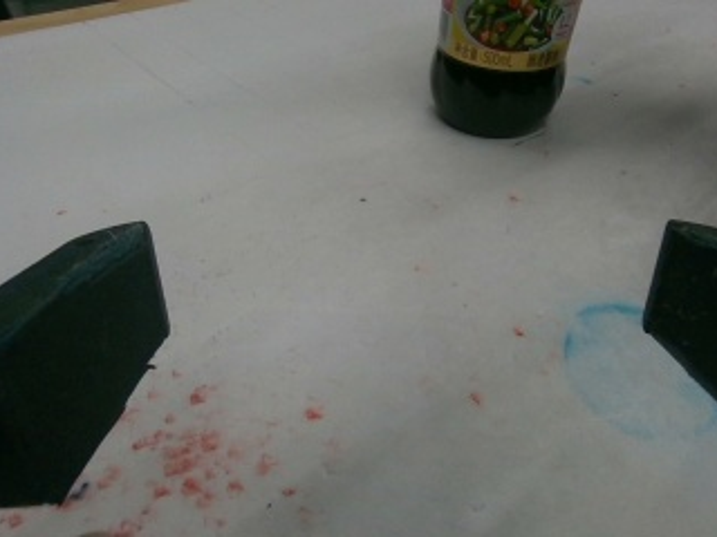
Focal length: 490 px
Tell me the distance from the viewpoint to point (525,283). Give it in inches. Leave out the unit.
=> 8.7
When you look at this photo, can you tell me which of the two, point (258,345) or point (417,112), is positioned farther away from the camera that took it?
=> point (417,112)
What's the range from the camera to point (635,397)? Give it in inches. Leave out the unit.
=> 7.2
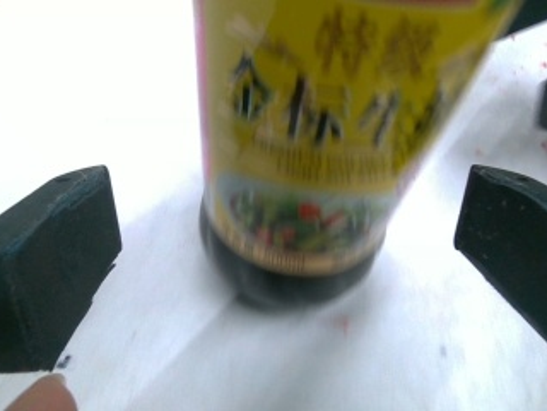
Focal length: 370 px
Tell me the distance from the viewpoint to point (508,225). Give it in inches. Leave out the unit.
=> 3.3
When you look at this photo, can you tell me which of the two, point (19,334) or point (14,105), is positioned farther away from the camera that took it?
=> point (14,105)
What's the range from the camera to point (47,156)? Give it in inches. Leave out the unit.
=> 7.8
